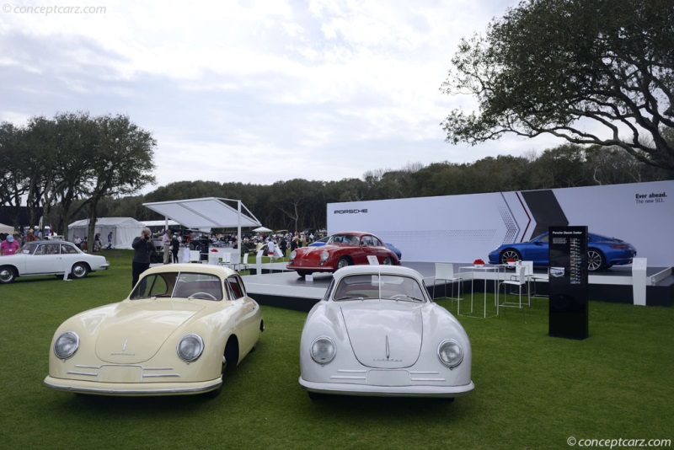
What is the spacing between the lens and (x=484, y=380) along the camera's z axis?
5.19 meters

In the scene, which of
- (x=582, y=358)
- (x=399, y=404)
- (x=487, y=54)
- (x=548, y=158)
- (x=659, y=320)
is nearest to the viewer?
(x=399, y=404)

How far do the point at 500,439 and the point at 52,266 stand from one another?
51.8ft

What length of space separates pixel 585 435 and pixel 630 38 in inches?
471

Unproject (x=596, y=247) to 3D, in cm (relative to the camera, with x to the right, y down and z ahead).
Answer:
(737, 64, 1305)

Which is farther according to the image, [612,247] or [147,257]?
[612,247]

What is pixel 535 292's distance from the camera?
12.2 metres

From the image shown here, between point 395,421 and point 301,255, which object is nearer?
point 395,421

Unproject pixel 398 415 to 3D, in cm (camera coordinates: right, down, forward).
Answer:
(54, 169, 407)

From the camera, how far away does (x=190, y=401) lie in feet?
14.2

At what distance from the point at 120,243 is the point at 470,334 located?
36438mm

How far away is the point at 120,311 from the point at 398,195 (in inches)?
2194

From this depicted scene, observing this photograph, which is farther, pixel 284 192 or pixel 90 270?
pixel 284 192

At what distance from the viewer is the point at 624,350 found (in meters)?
6.64

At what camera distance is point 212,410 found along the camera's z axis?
4.16m

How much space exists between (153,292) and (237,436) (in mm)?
2490

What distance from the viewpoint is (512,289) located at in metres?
13.1

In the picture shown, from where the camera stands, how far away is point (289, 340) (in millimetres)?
7137

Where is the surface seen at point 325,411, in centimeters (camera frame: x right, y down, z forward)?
(-10, 169, 416)

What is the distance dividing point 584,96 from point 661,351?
33.8ft

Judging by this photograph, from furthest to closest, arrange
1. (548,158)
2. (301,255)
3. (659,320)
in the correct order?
1. (548,158)
2. (301,255)
3. (659,320)

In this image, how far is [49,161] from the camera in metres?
28.9

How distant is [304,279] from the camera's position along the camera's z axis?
12.5 m
